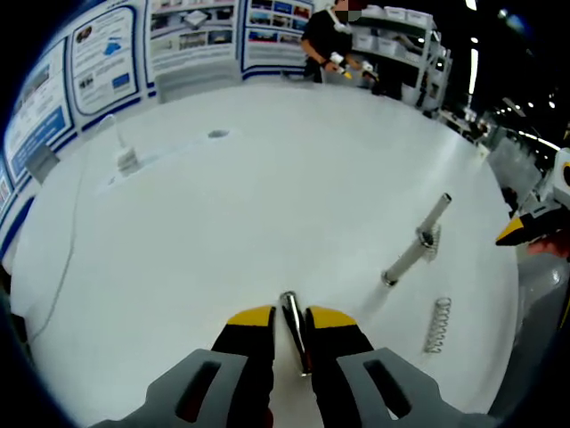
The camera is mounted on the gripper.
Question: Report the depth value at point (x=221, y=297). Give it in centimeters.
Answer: Roughly 12.2 cm

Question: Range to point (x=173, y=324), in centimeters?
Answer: Roughly 10.2 cm

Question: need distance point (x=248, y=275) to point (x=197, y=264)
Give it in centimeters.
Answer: Roughly 4.5 cm

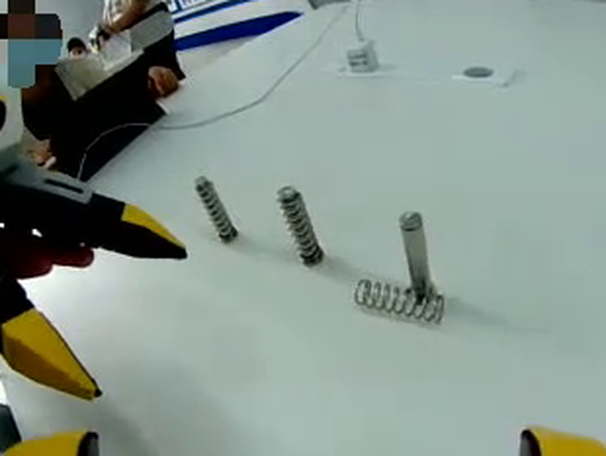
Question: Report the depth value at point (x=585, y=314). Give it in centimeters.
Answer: Roughly 18.2 cm

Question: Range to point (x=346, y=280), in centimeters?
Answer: Roughly 25.9 cm

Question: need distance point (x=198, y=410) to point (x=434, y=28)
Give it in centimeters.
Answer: Roughly 71.2 cm

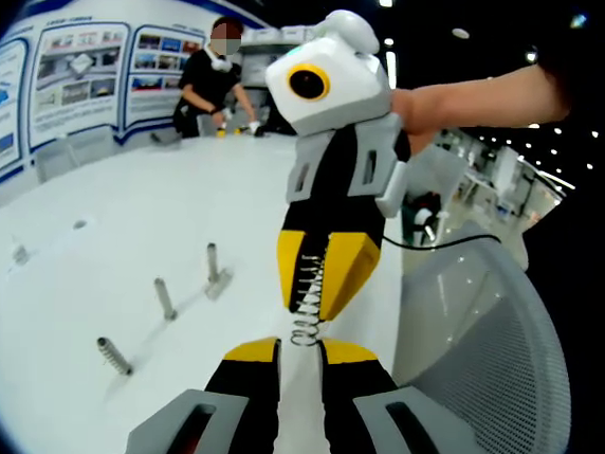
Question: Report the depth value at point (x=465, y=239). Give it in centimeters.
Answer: Roughly 26.9 cm

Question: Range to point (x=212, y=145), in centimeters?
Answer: Roughly 101.8 cm

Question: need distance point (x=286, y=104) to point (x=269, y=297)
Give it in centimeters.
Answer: Roughly 22.3 cm

